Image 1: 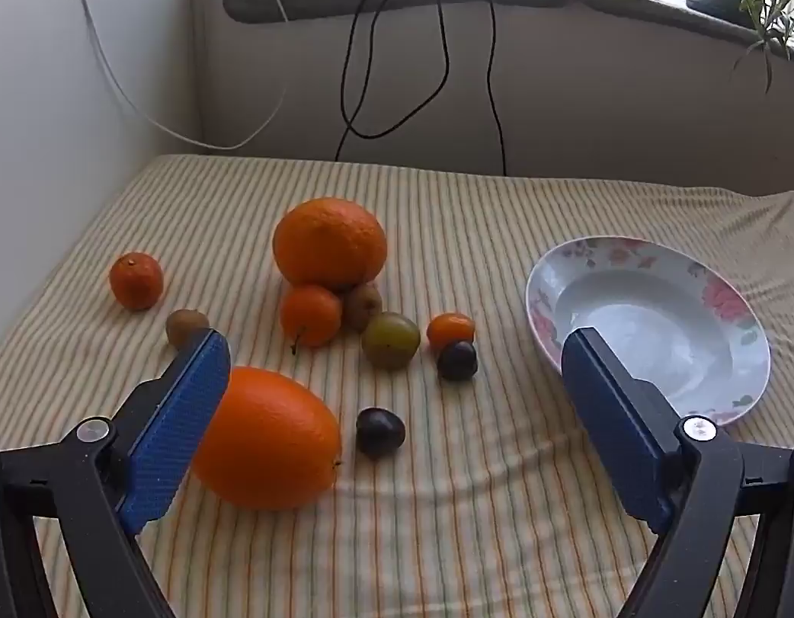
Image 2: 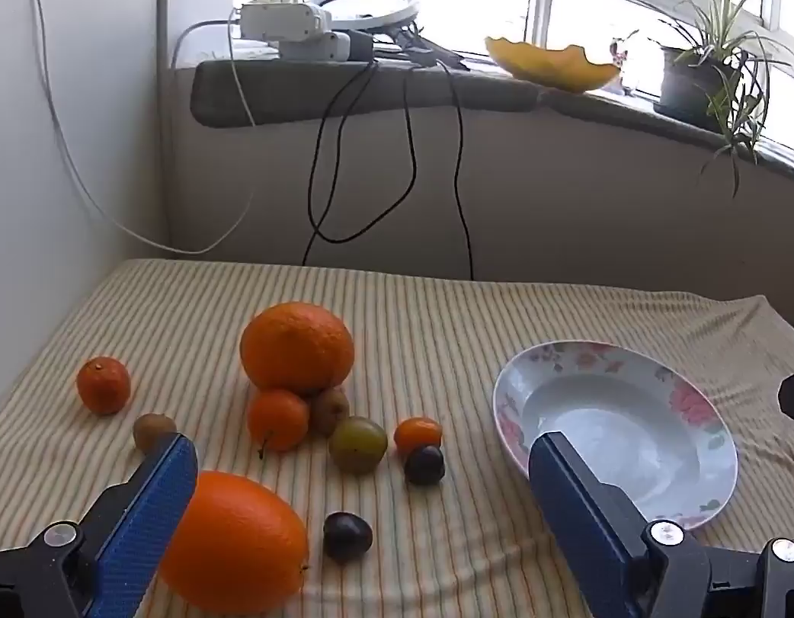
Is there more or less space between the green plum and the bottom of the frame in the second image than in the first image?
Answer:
less
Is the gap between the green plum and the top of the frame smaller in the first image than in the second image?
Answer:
yes
